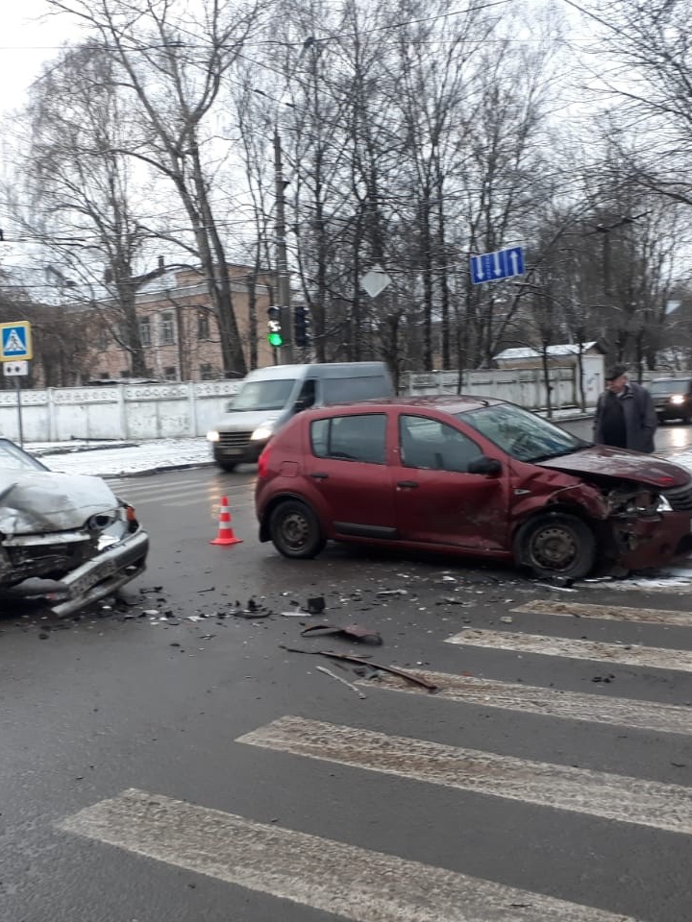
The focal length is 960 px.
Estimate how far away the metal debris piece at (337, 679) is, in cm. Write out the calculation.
Opposite edges: (316, 665), (365, 695)
Actual size ≈ 35.0 cm
Size in pixels = sqrt((365 - 316)^2 + (695 - 665)^2) = 57 px
Depth = focal length * actual size / size in pixels = 960 * 35.0 / 57 = 589.5 cm
